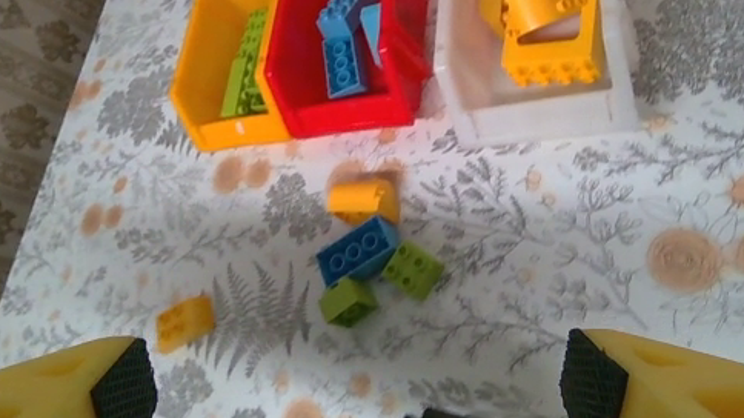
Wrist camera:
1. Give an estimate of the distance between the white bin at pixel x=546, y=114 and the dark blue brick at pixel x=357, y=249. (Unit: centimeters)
Around 17.6 centimeters, point to point.
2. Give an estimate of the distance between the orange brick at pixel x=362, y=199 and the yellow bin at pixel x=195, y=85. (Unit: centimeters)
Around 23.1 centimeters, point to point.
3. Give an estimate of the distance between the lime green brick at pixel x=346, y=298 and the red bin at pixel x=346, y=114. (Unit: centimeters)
Around 14.8 centimeters, point to point.
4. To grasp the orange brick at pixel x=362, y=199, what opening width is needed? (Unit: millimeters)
I'd put it at 31 millimeters.
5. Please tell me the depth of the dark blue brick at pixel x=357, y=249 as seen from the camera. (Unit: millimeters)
The dark blue brick at pixel x=357, y=249 sits about 467 millimeters away.
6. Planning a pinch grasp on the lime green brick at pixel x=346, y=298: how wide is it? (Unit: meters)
Best guess: 0.041 meters.
